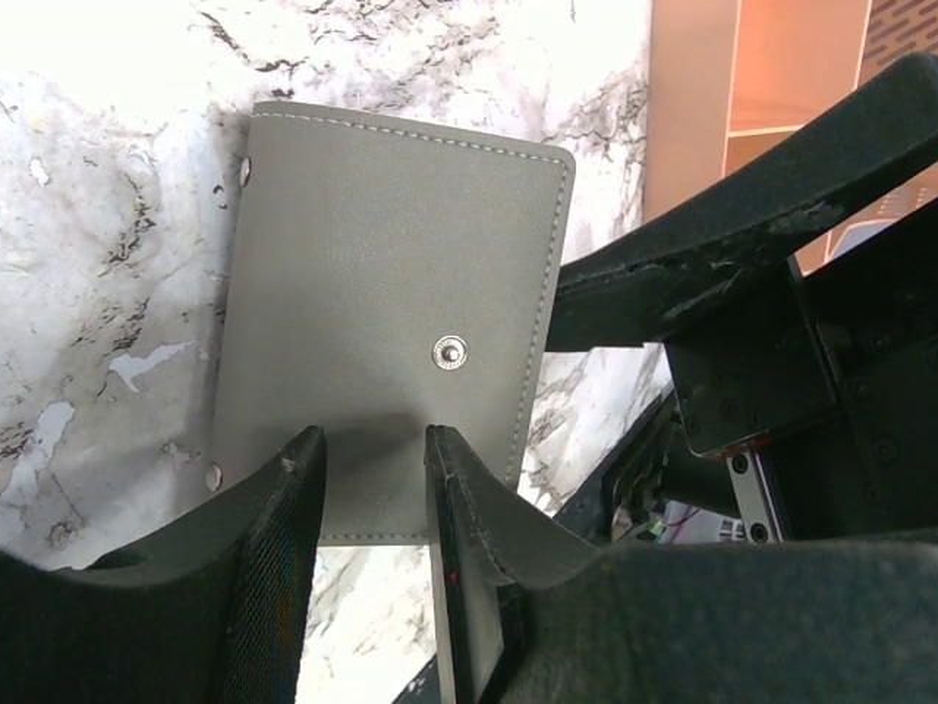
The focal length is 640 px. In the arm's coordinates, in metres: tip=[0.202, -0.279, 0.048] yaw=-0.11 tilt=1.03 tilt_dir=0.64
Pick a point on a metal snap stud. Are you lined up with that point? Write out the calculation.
Metal snap stud: at (452, 351)
Spot straight below the gripper: (353, 432)
Gap right in the picture ≈ 0.022 m
Gap up in the picture ≈ 0.018 m
Picture right, in the arm's axes = (cos(yaw), sin(yaw)) = (cos(-0.11), sin(-0.11)) = (0.994, -0.110)
Picture up, in the arm's axes = (-sin(yaw), cos(yaw)) = (0.110, 0.994)
Move = gap right × picture right + gap up × picture up = 0.022 × (0.994, -0.110) + 0.018 × (0.110, 0.994) = (0.024, 0.015) m
New position = tip + move = (0.202, -0.279) + (0.024, 0.015) = (0.226, -0.264) m
Length of the move = √(0.024² + 0.015²) = 0.028 m
Lined up (within 0.02 m)? 0.028 ≥ 0.02, so no
